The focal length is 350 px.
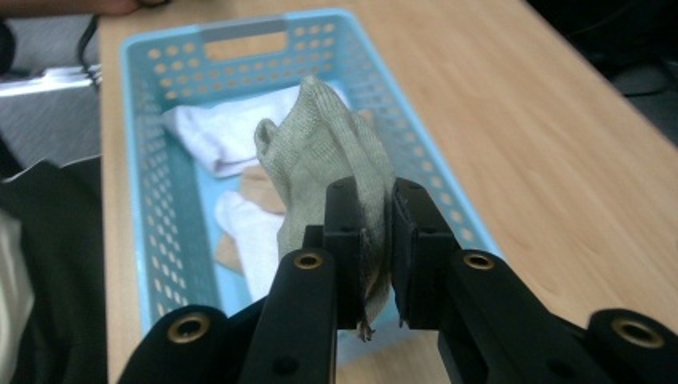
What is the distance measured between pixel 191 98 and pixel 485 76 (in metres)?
0.351

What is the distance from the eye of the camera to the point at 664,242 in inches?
13.22

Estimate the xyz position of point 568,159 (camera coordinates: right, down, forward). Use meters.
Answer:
(0.253, -0.036, 0.379)

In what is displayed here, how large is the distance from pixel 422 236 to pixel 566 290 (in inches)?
11.76

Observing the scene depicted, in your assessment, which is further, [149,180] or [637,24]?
[637,24]

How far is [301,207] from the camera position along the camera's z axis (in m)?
0.138

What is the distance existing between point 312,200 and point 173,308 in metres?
0.144

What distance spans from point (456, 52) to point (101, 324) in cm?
48.8

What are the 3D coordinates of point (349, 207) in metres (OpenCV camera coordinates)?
(0.003, 0.004, 0.090)

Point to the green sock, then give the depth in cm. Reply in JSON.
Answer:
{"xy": [333, 151], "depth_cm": 13.3}

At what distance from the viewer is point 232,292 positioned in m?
0.271

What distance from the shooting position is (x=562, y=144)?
0.390 m

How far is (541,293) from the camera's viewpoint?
0.973ft

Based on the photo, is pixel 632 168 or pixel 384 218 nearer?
pixel 384 218

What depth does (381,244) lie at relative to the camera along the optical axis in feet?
0.322

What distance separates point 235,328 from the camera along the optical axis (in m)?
0.062

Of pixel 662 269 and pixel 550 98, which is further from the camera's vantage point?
pixel 550 98

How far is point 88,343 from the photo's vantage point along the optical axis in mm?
271
